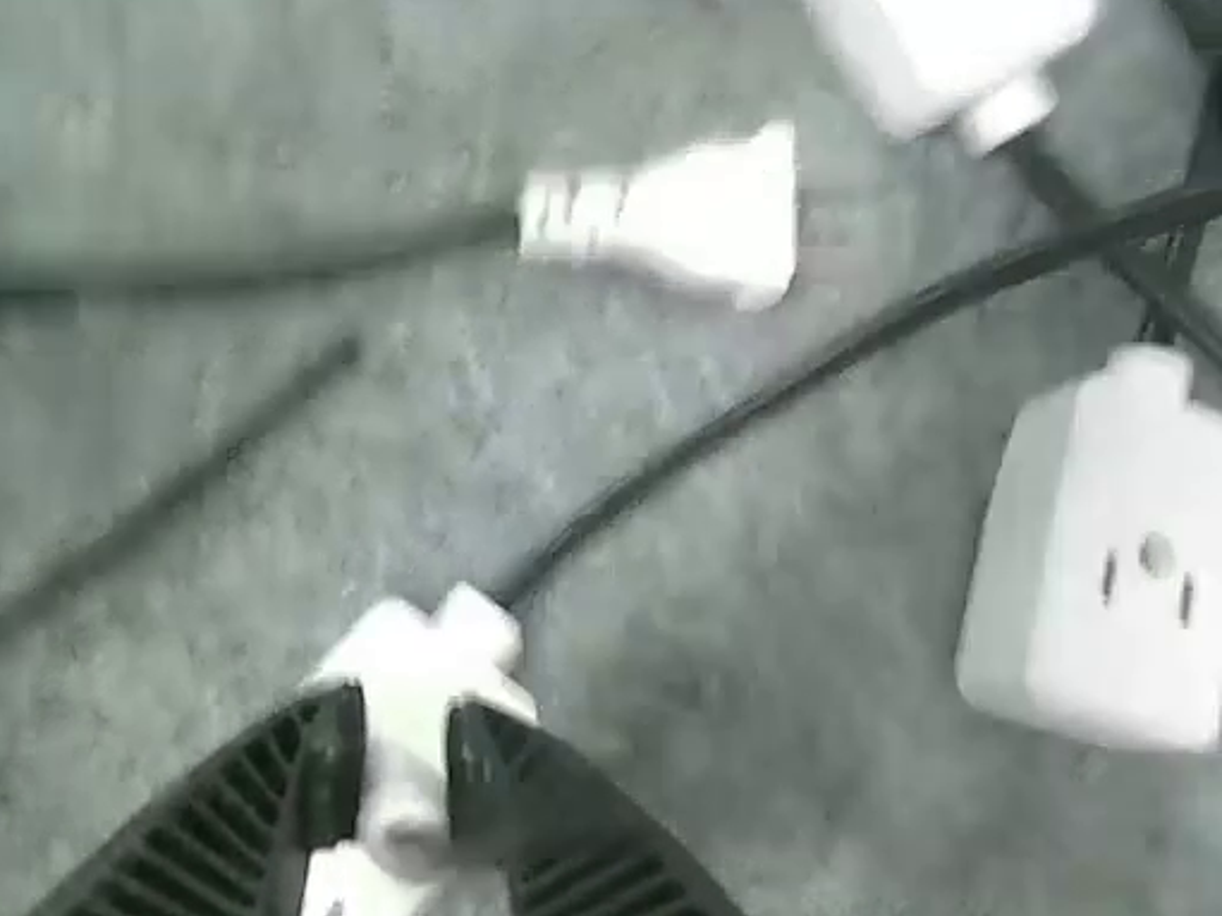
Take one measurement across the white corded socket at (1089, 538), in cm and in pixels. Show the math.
Actual size ≈ 5.2 cm
Endpoints: (1089, 379), (1089, 740)
Size in the image = 740 − 379 = 361 px
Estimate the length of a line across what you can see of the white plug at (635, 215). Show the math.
Actual size ≈ 3.9 cm
Endpoints: (520, 215), (795, 215)
Size in the image = 795 − 520 = 275 px
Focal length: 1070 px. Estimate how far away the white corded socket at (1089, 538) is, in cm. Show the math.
Depth = focal length × actual size / size in the image = 1070 × 5.2 / 361 = 15.4 cm
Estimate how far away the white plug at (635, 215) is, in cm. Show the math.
Depth = focal length × actual size / size in the image = 1070 × 3.9 / 275 = 15.2 cm
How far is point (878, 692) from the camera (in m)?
0.158
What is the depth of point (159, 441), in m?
0.147
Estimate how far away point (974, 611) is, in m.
0.159
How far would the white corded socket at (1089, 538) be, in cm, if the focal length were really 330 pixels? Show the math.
Depth = focal length × actual size / size in the image = 330 × 5.2 / 361 = 4.8 cm
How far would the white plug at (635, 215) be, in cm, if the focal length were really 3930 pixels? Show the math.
Depth = focal length × actual size / size in the image = 3930 × 3.9 / 275 = 55.7 cm
